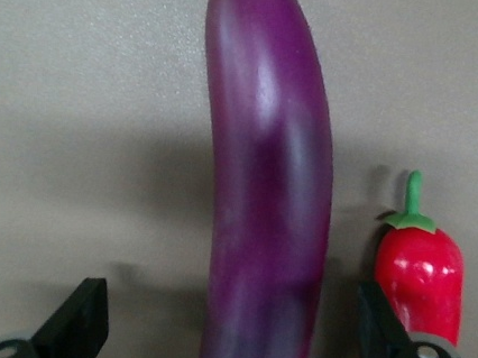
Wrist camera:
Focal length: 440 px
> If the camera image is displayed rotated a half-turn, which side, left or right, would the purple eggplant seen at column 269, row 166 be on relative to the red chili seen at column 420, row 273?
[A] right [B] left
A
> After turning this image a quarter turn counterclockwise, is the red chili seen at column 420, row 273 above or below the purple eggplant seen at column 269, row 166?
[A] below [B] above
B
